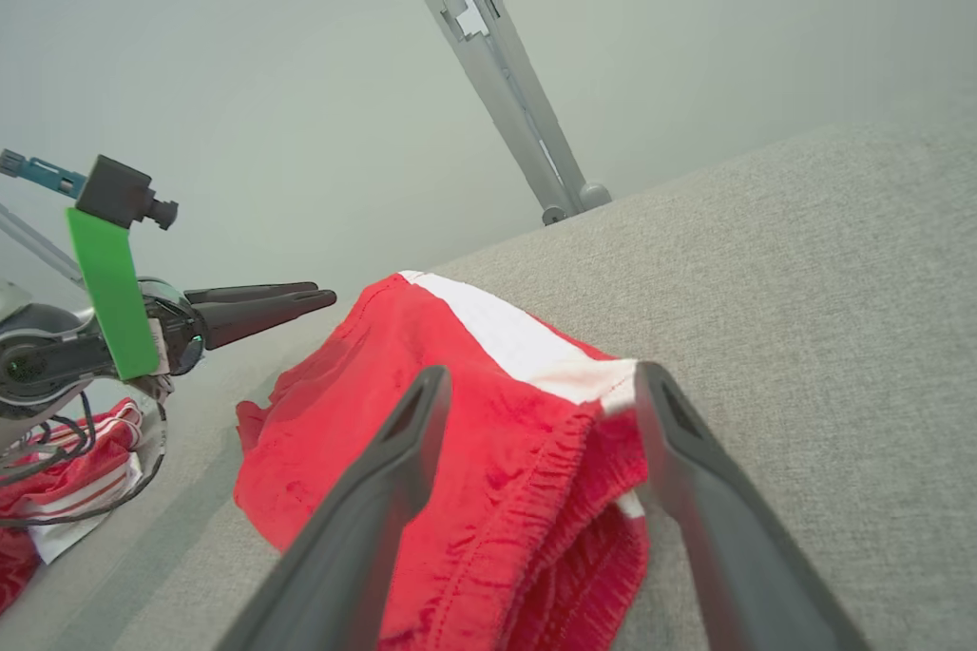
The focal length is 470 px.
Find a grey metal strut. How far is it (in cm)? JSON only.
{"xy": [526, 124], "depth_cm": 55.1}
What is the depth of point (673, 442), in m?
0.085
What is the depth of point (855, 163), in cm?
22.7
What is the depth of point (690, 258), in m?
0.239
